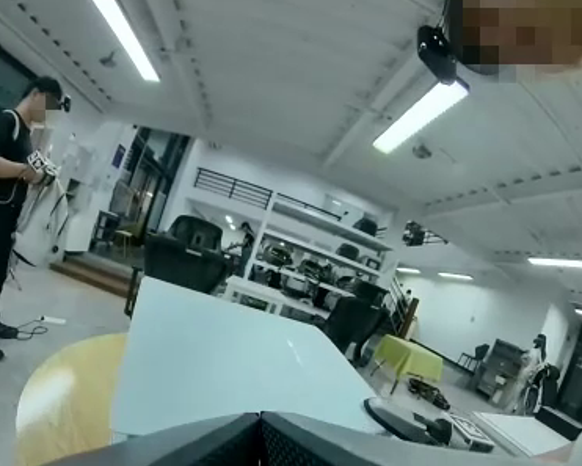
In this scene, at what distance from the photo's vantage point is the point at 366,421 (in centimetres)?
22.0

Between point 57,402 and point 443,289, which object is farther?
point 443,289

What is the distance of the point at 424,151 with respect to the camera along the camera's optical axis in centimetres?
247.9

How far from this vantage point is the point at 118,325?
80.72 inches

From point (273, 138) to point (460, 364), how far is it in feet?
21.41

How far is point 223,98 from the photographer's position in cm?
332.7

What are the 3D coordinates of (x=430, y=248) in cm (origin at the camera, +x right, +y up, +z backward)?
(367.5, -28.4, -592.3)

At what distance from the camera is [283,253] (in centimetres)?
350.3

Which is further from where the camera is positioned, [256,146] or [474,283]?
[474,283]

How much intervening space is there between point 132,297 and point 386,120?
10.540 feet

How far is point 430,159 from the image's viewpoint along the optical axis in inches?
125.70

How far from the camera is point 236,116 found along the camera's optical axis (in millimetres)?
3758

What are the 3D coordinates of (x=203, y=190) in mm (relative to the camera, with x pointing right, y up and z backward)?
(-2030, 1050, -5451)

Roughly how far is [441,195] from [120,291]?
5.48m

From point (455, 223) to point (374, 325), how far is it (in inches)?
148.66

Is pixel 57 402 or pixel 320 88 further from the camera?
pixel 320 88

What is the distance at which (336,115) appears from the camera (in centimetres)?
310.9

